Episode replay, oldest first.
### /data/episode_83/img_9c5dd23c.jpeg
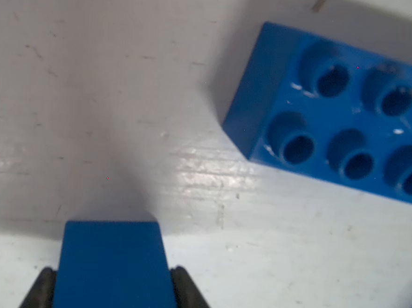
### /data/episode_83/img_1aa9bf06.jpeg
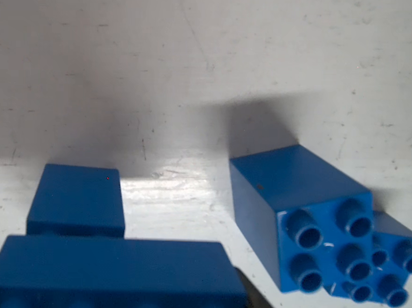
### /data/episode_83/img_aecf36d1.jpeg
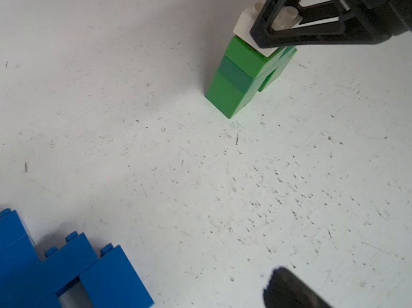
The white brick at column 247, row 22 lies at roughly 23.9 cm from the camera.
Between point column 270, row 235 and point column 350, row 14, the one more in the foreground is point column 350, row 14.
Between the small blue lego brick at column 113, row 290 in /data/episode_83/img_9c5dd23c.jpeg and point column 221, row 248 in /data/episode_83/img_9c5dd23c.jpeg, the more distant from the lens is point column 221, row 248 in /data/episode_83/img_9c5dd23c.jpeg.
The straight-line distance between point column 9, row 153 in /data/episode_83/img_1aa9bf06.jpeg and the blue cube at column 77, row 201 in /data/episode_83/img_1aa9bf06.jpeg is 3.9 cm.
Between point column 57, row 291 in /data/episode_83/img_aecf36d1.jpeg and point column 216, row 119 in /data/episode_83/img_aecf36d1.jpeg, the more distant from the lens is point column 216, row 119 in /data/episode_83/img_aecf36d1.jpeg.
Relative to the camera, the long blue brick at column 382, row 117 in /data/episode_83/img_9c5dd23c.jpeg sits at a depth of 8.5 cm.
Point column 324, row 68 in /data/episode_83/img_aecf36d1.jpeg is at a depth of 37.5 cm.
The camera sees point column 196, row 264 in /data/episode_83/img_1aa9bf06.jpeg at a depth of 9.2 cm.
